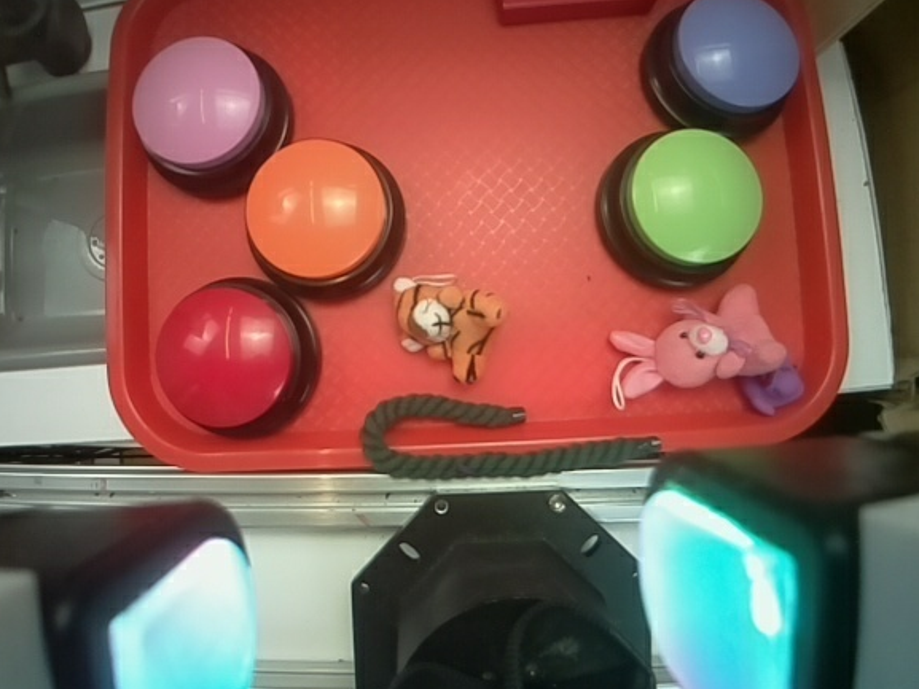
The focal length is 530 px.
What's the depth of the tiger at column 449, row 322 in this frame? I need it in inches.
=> 10.4
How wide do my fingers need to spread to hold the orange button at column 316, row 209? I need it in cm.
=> 7.9
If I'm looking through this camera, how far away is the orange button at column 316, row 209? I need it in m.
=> 0.259
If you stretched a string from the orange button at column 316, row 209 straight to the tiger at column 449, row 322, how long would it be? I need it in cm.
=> 8.7
